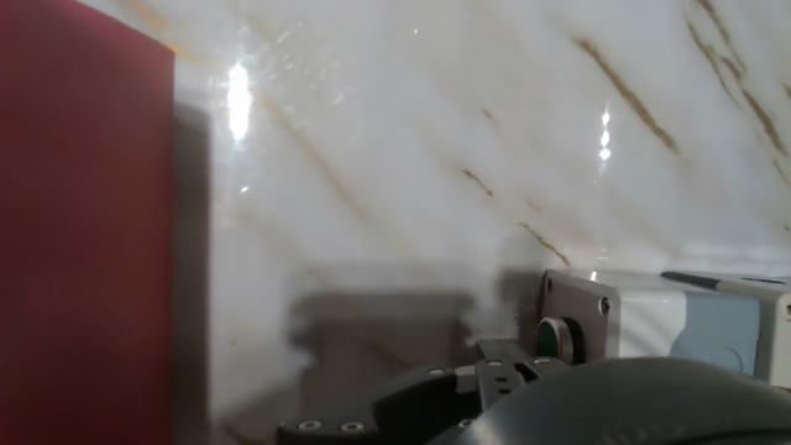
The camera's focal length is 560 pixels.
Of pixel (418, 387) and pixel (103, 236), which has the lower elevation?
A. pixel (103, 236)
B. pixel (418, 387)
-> A.
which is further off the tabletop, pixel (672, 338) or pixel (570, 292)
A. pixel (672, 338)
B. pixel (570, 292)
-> A.
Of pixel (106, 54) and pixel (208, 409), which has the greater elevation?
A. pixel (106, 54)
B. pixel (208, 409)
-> A.
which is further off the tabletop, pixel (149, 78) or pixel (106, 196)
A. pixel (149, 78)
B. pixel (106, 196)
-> B.
